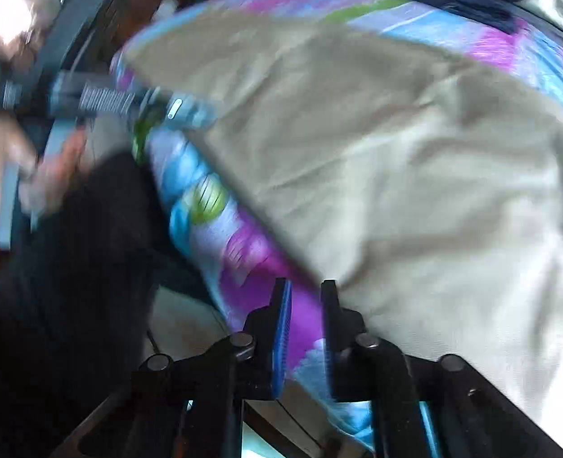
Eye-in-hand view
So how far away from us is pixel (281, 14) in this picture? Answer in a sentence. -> Relative to the camera, pixel (281, 14) sits at a depth of 380 mm.
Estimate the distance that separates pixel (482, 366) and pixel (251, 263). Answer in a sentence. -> As the crow flies, pixel (482, 366) to pixel (251, 263) is 146 mm.
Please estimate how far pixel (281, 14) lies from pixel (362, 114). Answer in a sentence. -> The straight-line distance between pixel (281, 14) and pixel (362, 114) is 340 mm.
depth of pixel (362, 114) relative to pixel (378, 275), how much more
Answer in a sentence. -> The front-to-back separation from pixel (378, 275) back to pixel (362, 114) is 68 mm.
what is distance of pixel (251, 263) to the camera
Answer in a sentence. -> Pixel (251, 263) is at a depth of 164 mm.
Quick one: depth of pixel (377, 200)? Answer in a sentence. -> In this image, the depth of pixel (377, 200) is roughly 161 mm.
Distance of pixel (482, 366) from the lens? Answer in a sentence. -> The photo places pixel (482, 366) at a depth of 104 mm.
